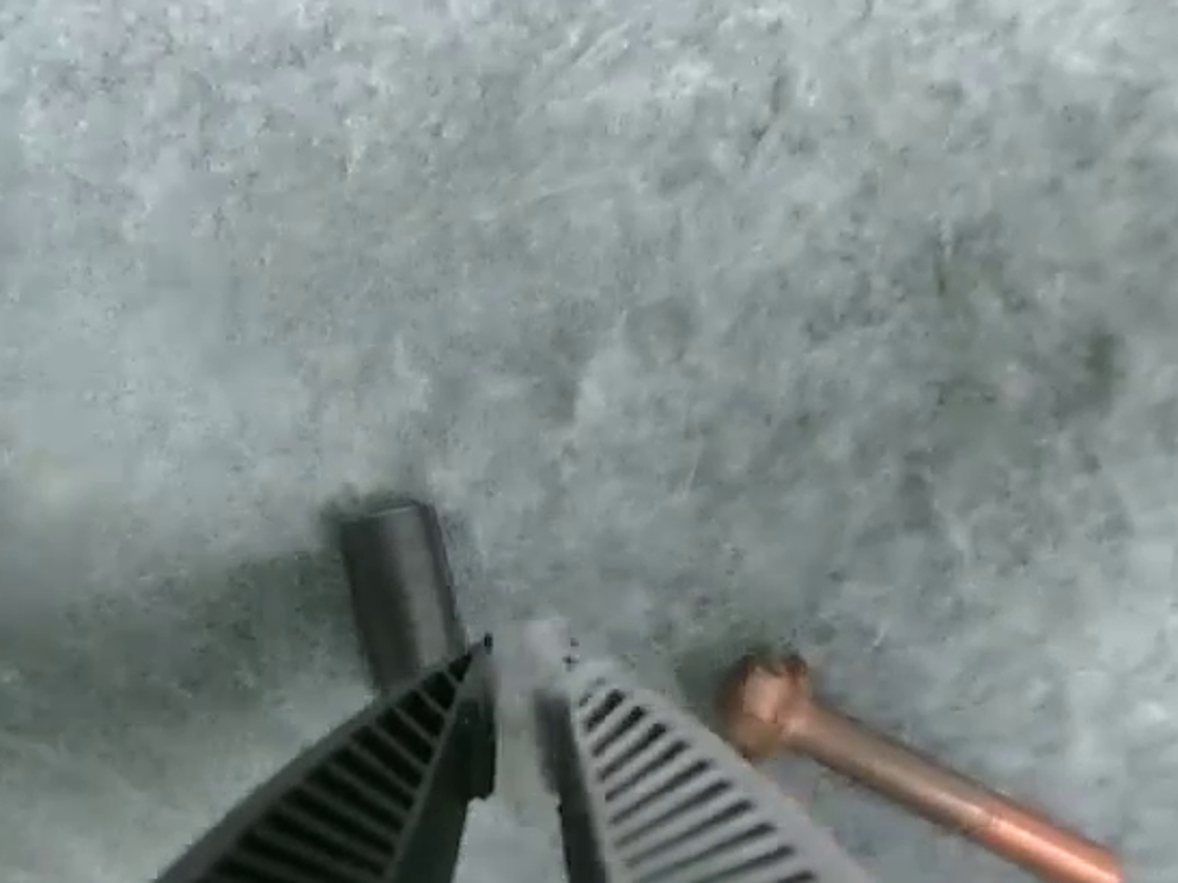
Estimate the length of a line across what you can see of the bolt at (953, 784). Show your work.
Actual span ≈ 7.4 cm
Edge pixels: (723, 688), (1109, 849)
Span in pixels = √((1109 − 723)² + (849 − 688)²) = 418 px
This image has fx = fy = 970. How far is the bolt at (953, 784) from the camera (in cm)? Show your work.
Depth = focal length × actual span ÷ span in pixels = 970 × 7.4 ÷ 418 = 17.2 cm
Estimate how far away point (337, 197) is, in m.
0.19
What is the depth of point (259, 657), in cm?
18.1
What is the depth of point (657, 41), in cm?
18.8
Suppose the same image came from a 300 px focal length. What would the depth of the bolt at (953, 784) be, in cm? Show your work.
Depth = focal length × actual span ÷ span in pixels = 300 × 7.4 ÷ 418 = 5.3 cm
